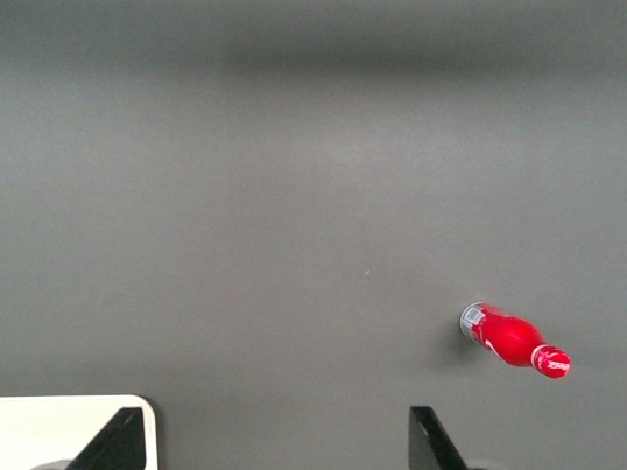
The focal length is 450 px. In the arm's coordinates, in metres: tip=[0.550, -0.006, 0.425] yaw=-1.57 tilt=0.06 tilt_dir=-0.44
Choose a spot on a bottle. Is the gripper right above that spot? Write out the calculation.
Bottle: at (506, 335)
Spot straight below the gripper: (286, 277)
Gap right in the image: about 0.237 m
Gap up in the image: about -0.055 m
Image right, in the arm's axes = (cos(yaw), sin(yaw)) = (cos(-1.57), sin(-1.57)) = (0.001, -1.000)
Image up, in the arm's axes = (-sin(yaw), cos(yaw)) = (1.000, 0.001)
Move = gap right * image right + gap up * image up = 0.237 * (0.001, -1.000) + (-0.055) * (1.000, 0.001) = (-0.055, -0.237) m
New position = tip + move = (0.550, -0.006) + (-0.055, -0.237) = (0.495, -0.243) m
Length of the move = sqrt((-0.055)^2 + (-0.237)^2) = 0.243 m
Lined up (within 0.02 m)? 0.243 >= 0.02, so no
